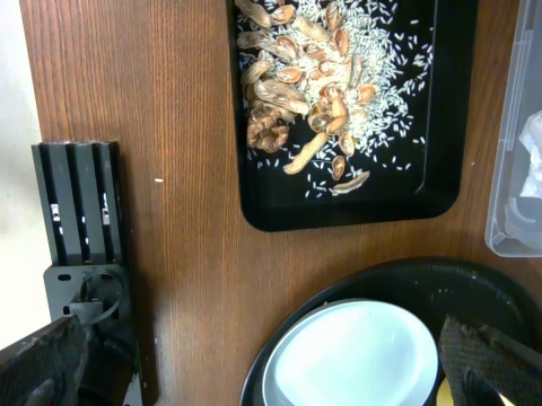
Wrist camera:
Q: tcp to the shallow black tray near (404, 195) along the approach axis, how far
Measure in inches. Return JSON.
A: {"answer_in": 9.7}
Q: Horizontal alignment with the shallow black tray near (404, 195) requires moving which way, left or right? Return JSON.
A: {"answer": "right"}
